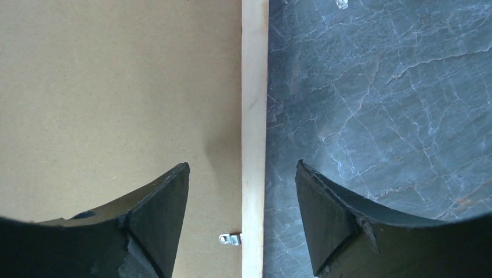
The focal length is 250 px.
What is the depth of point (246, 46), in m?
0.158
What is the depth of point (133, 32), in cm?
16.8
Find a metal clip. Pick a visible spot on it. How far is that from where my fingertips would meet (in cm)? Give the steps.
Where the fingertips would meet: pixel (242, 168), depth ≈ 15.0 cm
Metal clip: pixel (228, 238), depth ≈ 19.5 cm
Forward = object depth − fingertip depth = 19.5 − 15.0 = 4.5 cm
Right of the fingertips ≈ -1.1 cm
Down from the fingertips ≈ 6.0 cm
Straight-line distance = √(forward² + right² + down²) = √(4.5² + (-1.1)² + 6.0²) = 7.6 cm
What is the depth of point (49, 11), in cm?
17.1
